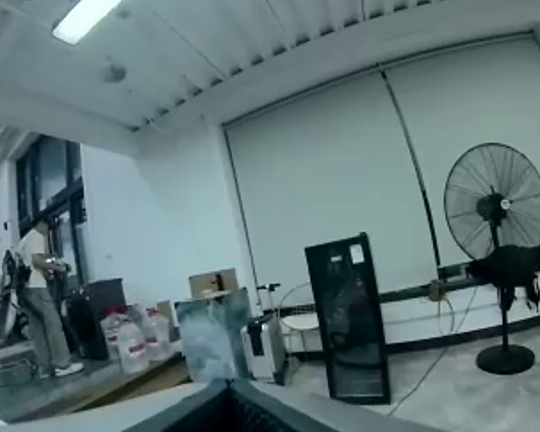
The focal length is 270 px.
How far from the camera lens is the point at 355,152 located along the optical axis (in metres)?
2.603

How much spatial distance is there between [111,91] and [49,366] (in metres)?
2.867

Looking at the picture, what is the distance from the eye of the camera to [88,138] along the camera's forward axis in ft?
8.308

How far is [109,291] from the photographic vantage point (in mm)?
2632

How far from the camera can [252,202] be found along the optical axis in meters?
2.903

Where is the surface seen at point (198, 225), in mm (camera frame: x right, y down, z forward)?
(-775, 101, 2855)

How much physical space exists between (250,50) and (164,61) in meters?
0.824

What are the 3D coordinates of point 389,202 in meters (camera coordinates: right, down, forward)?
(1.122, -0.138, 2.484)

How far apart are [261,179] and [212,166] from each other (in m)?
0.534

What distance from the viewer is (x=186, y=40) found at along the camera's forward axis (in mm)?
2078

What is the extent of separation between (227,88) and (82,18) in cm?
169.6

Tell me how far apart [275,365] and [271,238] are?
1.283 metres

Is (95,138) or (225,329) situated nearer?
(225,329)

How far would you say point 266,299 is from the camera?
269.3 cm

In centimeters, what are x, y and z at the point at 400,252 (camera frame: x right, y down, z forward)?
(122.7, 32.1, 243.4)

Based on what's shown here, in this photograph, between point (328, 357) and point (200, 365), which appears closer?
point (328, 357)

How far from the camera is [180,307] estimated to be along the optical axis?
2.218 metres

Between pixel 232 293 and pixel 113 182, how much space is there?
2407mm

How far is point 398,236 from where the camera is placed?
2446mm

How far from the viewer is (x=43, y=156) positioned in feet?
15.754
